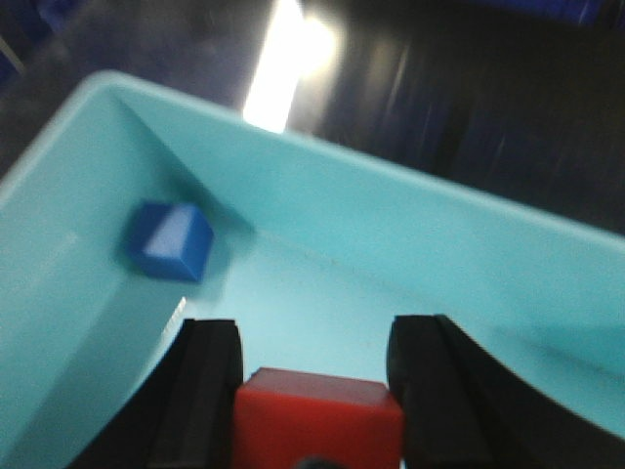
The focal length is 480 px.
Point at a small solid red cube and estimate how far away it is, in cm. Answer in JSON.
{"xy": [294, 415], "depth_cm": 9.3}
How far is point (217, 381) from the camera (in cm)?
8.9
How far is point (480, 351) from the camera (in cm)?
9.6
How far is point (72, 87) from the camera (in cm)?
41.2
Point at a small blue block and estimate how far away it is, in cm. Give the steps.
Position in the image: (170, 239)
Edge pixels: (132, 230), (209, 250)
Apparent size = √((209 - 132)² + (250 - 230)²) = 80 px
Actual size ≈ 4.8 cm
Distance = focal length × actual size / apparent size = 480 × 4.8 / 80 = 28.8 cm
